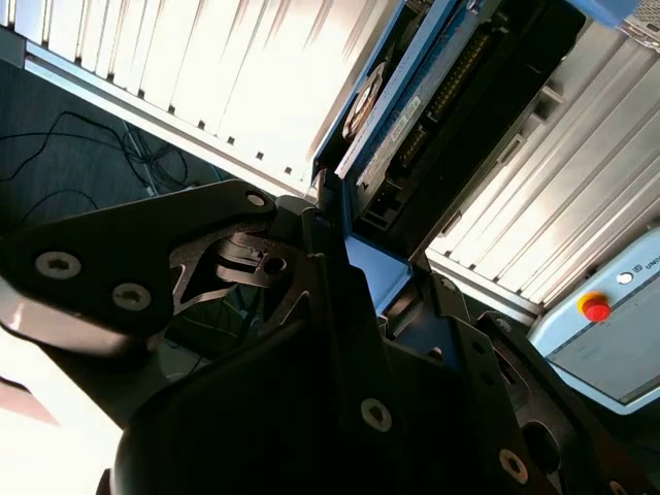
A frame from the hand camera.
Comparing the spot at (646, 112) and the spot at (456, 122), the smaller distance from the camera belongs to the spot at (456, 122).
Of the spot at (650, 314) and the spot at (228, 260), the one in front from the camera's view is the spot at (228, 260).
The spot at (339, 338) and the spot at (599, 377) differ in depth, and the closer of them is the spot at (339, 338).
The distance from the camera to the spot at (80, 118) is 1392 mm.
A string stretched from the spot at (650, 314) to the spot at (80, 118) would measure 1626 mm.
The estimated distance from the spot at (599, 377) to the spot at (456, 122) is 630 mm.
